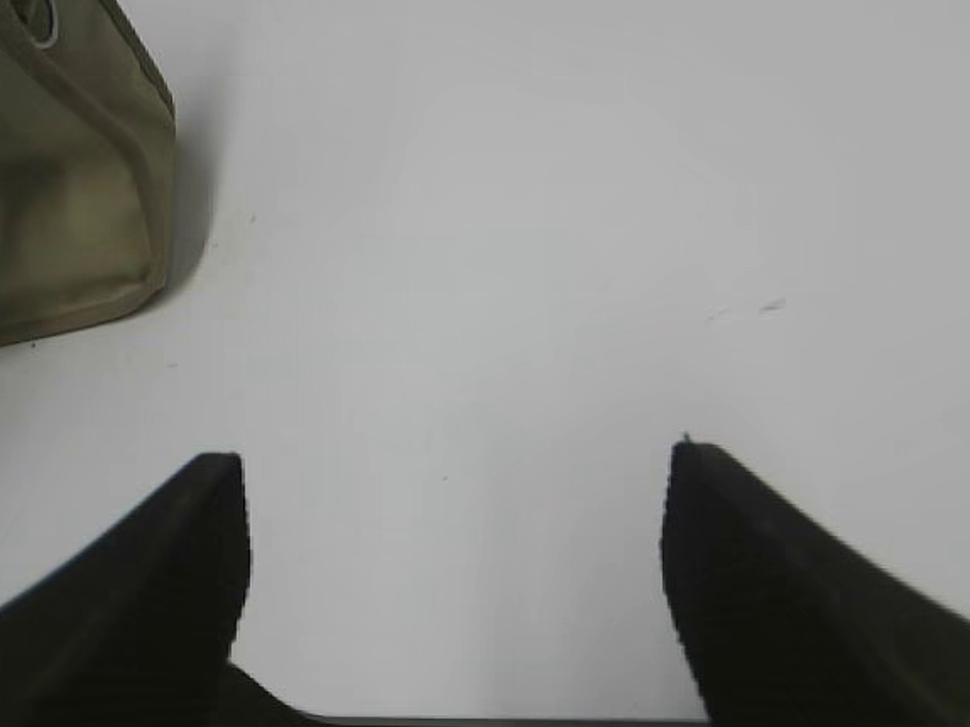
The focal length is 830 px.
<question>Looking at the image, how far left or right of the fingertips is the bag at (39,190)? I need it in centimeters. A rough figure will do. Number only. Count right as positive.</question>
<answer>-20</answer>
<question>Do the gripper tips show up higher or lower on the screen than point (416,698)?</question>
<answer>higher</answer>
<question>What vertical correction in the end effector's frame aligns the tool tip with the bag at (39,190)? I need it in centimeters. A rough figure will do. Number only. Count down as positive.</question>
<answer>3</answer>
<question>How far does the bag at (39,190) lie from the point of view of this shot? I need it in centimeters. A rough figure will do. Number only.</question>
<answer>42</answer>
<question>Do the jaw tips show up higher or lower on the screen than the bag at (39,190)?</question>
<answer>lower</answer>
